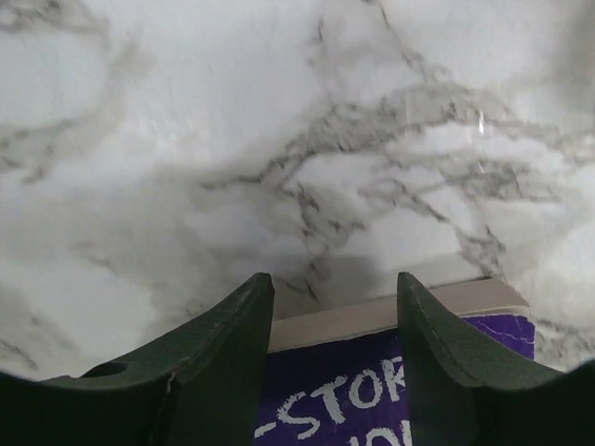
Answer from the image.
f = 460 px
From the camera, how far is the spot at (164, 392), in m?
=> roughly 0.065 metres
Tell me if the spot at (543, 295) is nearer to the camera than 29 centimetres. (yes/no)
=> yes
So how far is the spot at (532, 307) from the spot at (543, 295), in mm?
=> roughly 7 millimetres
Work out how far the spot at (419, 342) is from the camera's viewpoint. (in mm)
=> roughly 95 millimetres
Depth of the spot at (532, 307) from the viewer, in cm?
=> roughly 16.8 centimetres
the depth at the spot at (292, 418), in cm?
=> roughly 15.4 centimetres
